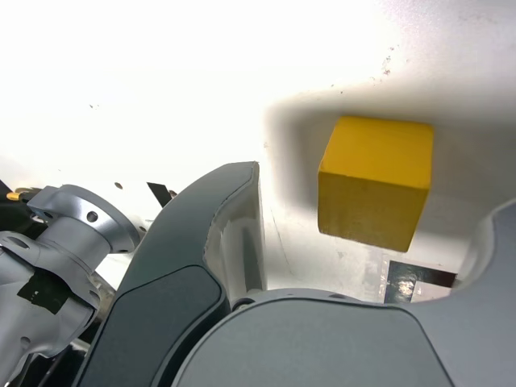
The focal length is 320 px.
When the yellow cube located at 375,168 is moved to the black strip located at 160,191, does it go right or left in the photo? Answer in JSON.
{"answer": "left"}
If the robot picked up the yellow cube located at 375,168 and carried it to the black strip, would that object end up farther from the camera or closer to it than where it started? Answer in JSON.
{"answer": "farther"}
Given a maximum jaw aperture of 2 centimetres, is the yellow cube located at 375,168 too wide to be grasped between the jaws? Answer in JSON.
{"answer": true}
